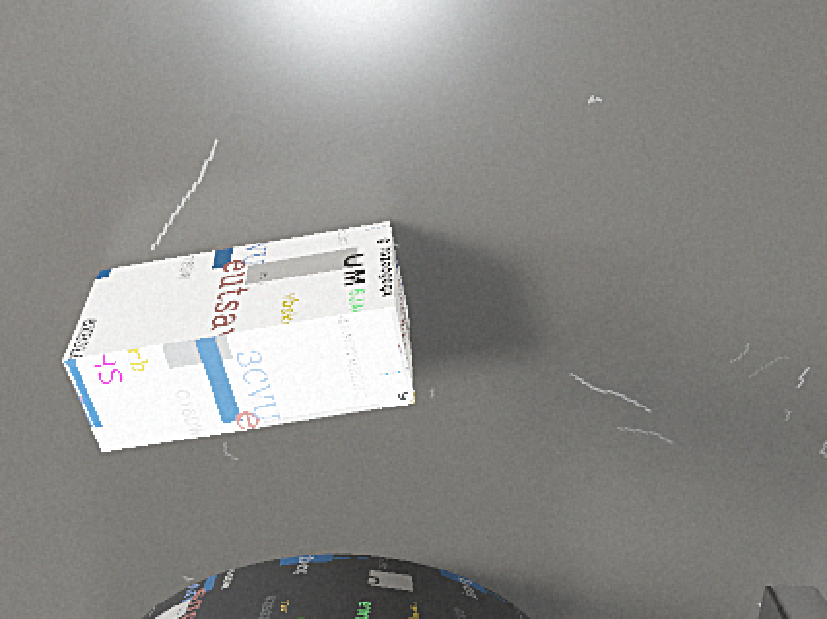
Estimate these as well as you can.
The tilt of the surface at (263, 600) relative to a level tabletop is 77°.
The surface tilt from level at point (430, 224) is 0°.
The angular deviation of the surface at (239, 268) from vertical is 0°.
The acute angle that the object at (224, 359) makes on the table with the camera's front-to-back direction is 85°.
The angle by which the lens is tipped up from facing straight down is 33°.
